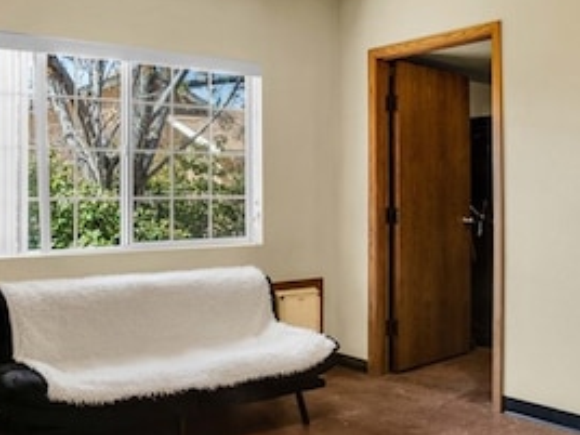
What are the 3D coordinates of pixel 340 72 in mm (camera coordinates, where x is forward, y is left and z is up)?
(4747, -342, 997)

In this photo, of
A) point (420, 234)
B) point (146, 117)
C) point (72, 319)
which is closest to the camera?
point (72, 319)

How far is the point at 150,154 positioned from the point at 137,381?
60.4 inches

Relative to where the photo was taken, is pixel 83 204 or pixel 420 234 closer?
pixel 83 204

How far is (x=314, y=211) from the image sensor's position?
467 centimetres

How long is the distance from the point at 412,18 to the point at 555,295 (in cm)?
185

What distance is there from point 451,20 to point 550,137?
3.06ft

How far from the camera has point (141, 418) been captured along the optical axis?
2.93 meters

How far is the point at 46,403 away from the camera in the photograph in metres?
2.71

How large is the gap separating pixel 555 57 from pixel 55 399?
290cm

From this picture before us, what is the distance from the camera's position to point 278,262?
449 centimetres

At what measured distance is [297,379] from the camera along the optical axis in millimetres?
3398

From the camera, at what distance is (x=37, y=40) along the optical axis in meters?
3.53

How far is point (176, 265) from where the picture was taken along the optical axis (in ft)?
13.1

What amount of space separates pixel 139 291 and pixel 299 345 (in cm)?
87

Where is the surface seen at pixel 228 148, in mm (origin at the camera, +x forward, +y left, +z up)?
(4386, 404, 443)

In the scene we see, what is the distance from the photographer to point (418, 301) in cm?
477

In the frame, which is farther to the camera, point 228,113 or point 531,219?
point 228,113

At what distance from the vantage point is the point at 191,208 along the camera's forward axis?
13.8 feet

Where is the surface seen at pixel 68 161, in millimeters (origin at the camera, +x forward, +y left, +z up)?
(3726, 1232, 309)

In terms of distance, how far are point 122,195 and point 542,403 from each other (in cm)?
255

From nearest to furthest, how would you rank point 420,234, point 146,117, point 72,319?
point 72,319, point 146,117, point 420,234

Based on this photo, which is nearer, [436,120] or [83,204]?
[83,204]
